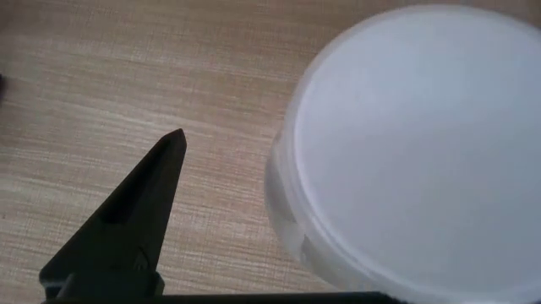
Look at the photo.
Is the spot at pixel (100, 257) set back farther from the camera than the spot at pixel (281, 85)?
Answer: no
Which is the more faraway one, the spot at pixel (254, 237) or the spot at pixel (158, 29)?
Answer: I think the spot at pixel (158, 29).
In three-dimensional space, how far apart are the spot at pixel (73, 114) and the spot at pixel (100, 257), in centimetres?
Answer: Somewhere around 24.6 cm.
